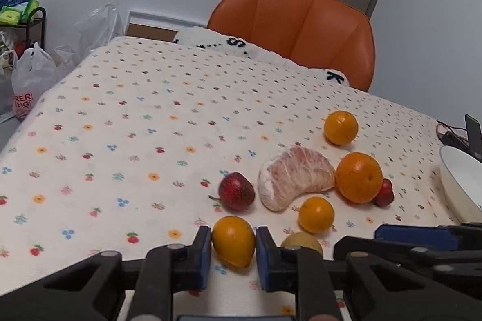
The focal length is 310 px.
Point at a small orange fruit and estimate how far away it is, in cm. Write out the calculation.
Pixel: (341, 127)
Opposite edges: (340, 110), (340, 146)
Size in the image = 146 - 110 = 36 px
Real size ~ 3.9 cm
Depth = focal length * real size / size in the image = 310 * 3.9 / 36 = 33.6 cm
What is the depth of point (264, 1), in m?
0.79
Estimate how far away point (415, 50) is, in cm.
125.0
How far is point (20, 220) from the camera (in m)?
0.14
